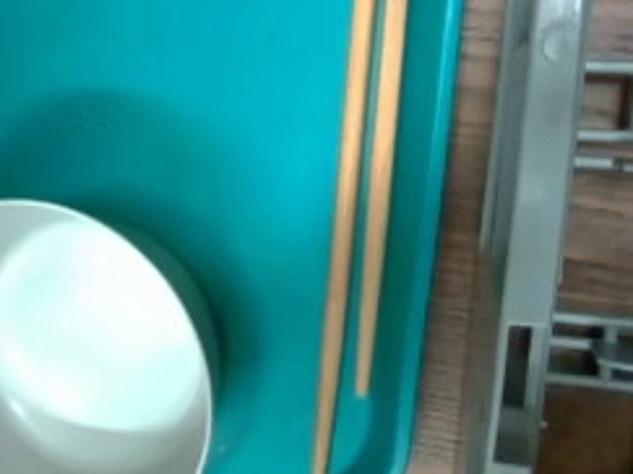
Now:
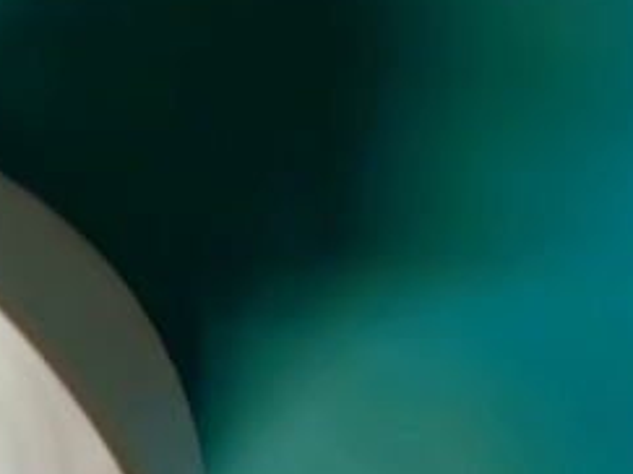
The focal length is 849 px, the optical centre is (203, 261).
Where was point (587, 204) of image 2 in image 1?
[241, 71]
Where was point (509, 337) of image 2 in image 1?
[218, 128]
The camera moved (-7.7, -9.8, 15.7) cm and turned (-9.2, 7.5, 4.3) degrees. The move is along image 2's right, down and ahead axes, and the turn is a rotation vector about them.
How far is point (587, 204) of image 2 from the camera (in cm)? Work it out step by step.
Same point in image 1: (241, 71)
Lens distortion: small
Corrected for the turn = (241, 71) rotated by (9.2, -7.5, -4.3) degrees = (108, -78)
Parallax in x = 108 - 587 = -479 px
Pixels from centre = 108 - 203 = -95 px
Depth = (focal length × move right - pixels from centre × move ahead) / parallax = (849 × (-7.7) - (-95) × 15.7) / (-479) = (-6537.3 - (-1491.5)) / (-479) = -5045.8 / (-479) = 10.5 cm
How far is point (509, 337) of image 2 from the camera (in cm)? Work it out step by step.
Same point in image 1: (218, 128)
Lens distortion: small
Corrected for the turn = (218, 128) rotated by (9.2, -7.5, -4.3) degrees = (89, -15)
Parallax in x = 89 - 509 = -420 px
Pixels from centre = 89 - 203 = -114 px
Depth = (focal length × move right - pixels from centre × move ahead) / parallax = (849 × (-7.7) - (-114) × 15.7) / (-420) = (-6537.3 - (-1789.8)) / (-420) = -4747.5 / (-420) = 11.3 cm
